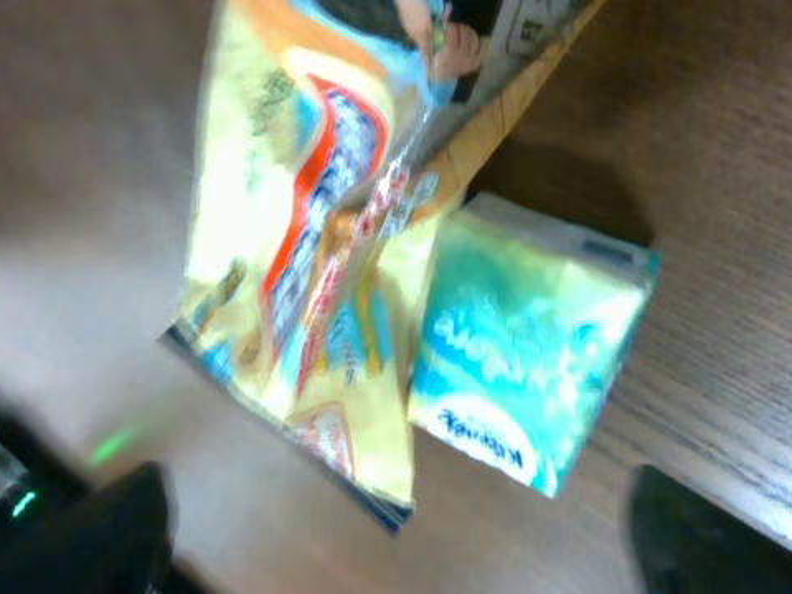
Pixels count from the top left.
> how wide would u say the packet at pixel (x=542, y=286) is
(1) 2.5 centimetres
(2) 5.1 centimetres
2
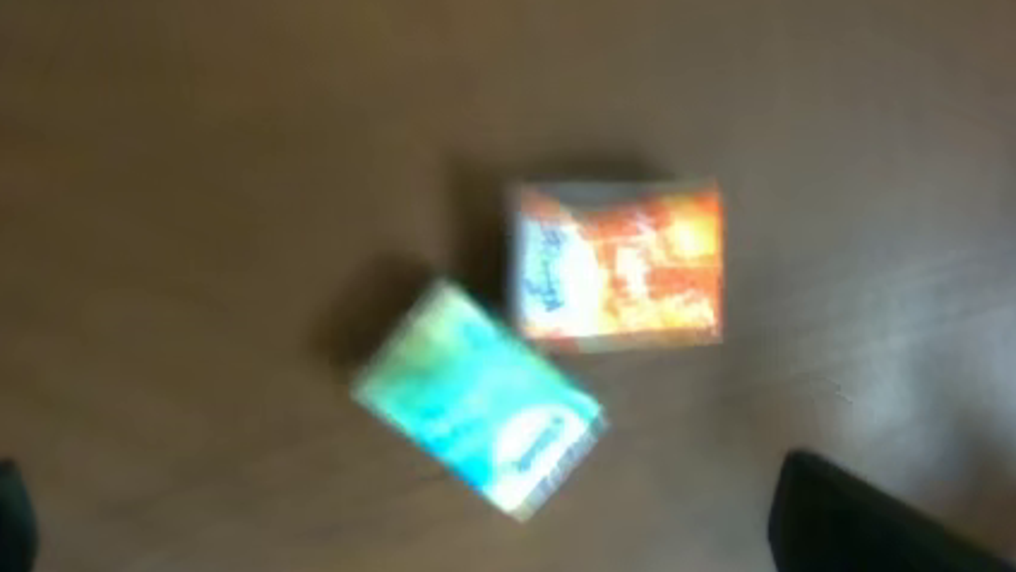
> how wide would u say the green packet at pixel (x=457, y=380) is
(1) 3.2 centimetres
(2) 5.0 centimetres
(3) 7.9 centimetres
2
